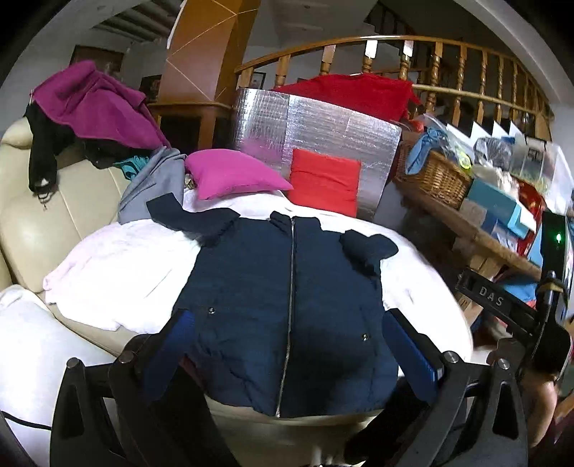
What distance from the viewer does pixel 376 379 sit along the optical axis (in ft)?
1.106

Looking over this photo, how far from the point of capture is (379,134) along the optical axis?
1.133 metres

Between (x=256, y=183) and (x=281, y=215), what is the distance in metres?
0.194

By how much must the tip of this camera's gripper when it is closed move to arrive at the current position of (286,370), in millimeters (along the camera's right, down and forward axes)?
(0, 181, 209)

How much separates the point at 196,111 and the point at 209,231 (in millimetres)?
823

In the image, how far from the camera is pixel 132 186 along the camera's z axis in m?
0.667

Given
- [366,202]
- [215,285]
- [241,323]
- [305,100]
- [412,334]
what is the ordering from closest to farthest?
[412,334]
[241,323]
[215,285]
[305,100]
[366,202]

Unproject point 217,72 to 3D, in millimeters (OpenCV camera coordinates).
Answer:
(-362, -908, 851)

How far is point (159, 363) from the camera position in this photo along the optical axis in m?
0.068

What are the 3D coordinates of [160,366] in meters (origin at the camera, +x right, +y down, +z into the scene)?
(-0.051, 0.048, 0.068)

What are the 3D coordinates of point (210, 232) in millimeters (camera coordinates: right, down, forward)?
(-205, -37, 568)

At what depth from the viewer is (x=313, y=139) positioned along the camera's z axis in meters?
1.212

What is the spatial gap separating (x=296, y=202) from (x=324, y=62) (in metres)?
0.944

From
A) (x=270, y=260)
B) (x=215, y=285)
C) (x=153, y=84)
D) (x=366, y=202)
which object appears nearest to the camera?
(x=215, y=285)

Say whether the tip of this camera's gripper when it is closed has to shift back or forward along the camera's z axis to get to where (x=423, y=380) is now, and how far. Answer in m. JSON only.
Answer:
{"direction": "back", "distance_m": 0.070}

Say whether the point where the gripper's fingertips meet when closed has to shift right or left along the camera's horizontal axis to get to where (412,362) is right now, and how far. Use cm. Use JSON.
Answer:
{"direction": "right", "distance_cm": 5.3}

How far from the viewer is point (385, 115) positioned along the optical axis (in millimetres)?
1073

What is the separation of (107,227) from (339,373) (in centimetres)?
79.2

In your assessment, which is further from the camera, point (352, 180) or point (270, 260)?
point (352, 180)

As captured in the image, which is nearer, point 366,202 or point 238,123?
point 238,123

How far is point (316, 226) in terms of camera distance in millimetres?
780

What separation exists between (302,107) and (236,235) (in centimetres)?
93.2

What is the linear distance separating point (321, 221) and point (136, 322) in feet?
2.587

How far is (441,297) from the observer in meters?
0.622

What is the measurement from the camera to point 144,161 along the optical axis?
2.356 ft

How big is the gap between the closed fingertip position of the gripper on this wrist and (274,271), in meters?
0.423

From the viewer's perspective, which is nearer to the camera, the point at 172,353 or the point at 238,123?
the point at 172,353
